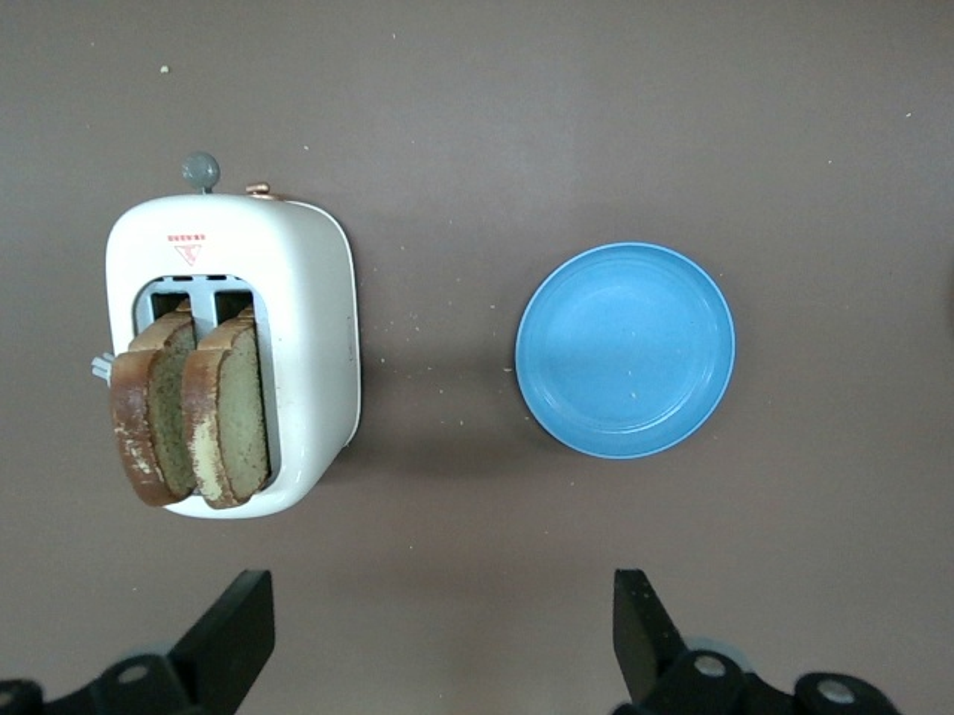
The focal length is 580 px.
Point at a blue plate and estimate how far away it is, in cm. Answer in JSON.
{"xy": [628, 335], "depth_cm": 53.4}
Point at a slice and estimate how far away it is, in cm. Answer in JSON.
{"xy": [146, 373], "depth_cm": 32.0}
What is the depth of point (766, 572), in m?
0.594
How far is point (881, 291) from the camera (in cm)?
53.4
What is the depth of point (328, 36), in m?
0.487
